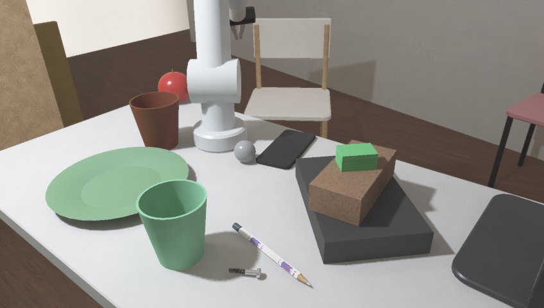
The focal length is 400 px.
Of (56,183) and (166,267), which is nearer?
(166,267)

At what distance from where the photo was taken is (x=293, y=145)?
0.76 meters

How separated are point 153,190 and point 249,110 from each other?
156.4 centimetres

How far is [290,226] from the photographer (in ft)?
1.86

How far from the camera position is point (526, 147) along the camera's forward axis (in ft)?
7.60

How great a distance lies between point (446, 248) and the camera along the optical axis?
1.703 ft

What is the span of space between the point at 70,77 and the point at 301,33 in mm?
1495

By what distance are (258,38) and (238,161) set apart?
1594 millimetres

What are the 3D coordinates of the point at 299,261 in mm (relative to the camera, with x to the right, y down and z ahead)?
(35, 136, 504)

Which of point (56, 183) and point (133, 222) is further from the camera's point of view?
point (56, 183)

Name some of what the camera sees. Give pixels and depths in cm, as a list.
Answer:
- phone [286, 149]: 75.0 cm
- plate [111, 182]: 67.0 cm
- cup [177, 232]: 45.6 cm
- box [351, 188]: 50.8 cm

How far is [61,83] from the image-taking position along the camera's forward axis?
98.34 inches

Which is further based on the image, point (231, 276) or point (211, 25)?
point (211, 25)

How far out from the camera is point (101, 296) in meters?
0.47

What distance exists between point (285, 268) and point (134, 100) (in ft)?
1.52

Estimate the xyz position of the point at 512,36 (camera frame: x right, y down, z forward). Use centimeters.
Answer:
(141.9, -69.5, 235.1)

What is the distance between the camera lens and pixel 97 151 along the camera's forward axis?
2.555ft

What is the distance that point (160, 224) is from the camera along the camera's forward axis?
447 millimetres
